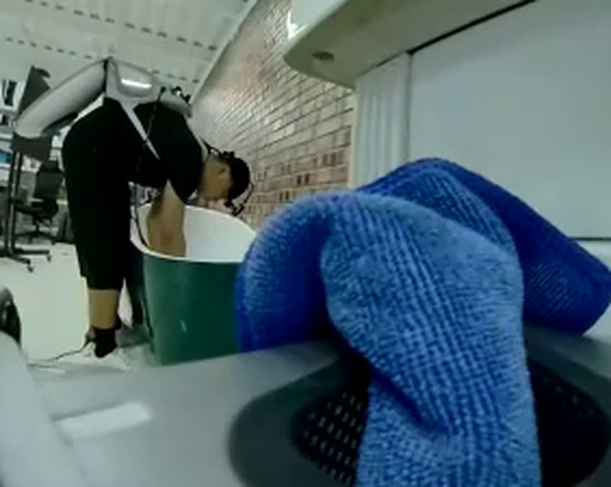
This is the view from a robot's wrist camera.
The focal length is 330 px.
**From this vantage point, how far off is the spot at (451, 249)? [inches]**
Approx. 2.5 in.

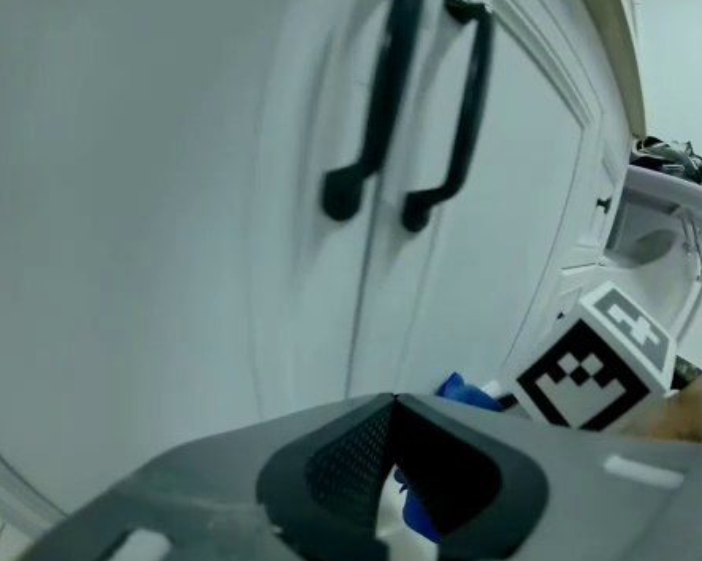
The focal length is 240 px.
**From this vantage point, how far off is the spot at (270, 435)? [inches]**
Approx. 2.8 in.

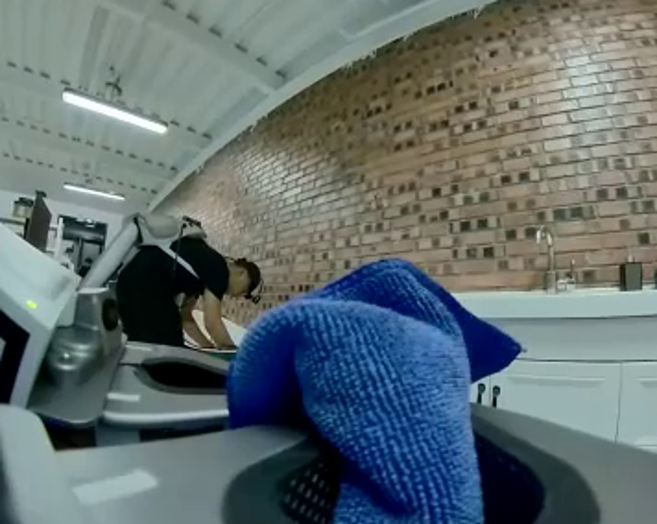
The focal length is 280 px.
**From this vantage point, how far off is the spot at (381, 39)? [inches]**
Approx. 60.8 in.

